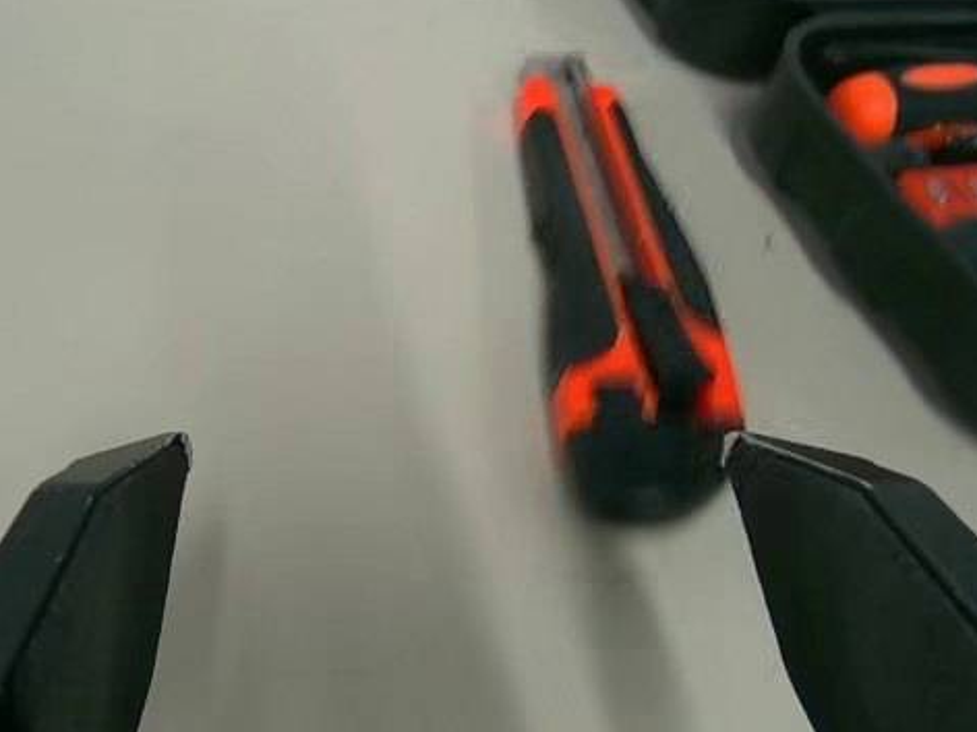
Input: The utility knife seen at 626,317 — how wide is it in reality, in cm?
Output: About 3.2 cm, judging by the image.
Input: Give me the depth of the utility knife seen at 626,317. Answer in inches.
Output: Approximately 6.0 in.
